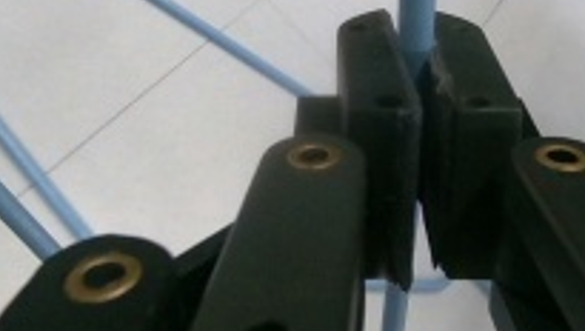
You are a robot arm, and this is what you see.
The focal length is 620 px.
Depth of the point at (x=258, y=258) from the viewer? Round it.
About 0.06 m.
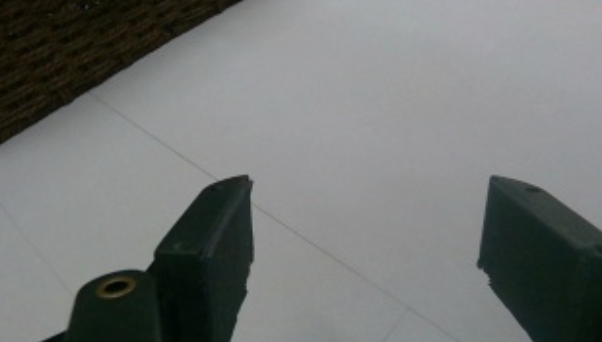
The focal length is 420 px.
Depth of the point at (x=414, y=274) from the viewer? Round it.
About 0.18 m.
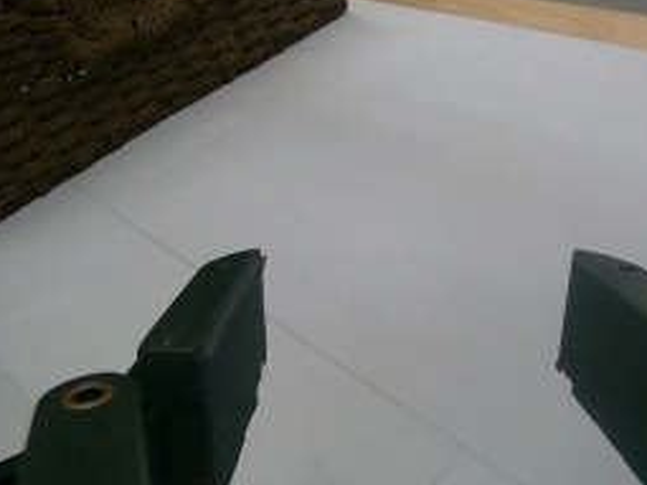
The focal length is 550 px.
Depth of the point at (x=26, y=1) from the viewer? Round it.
About 0.30 m.
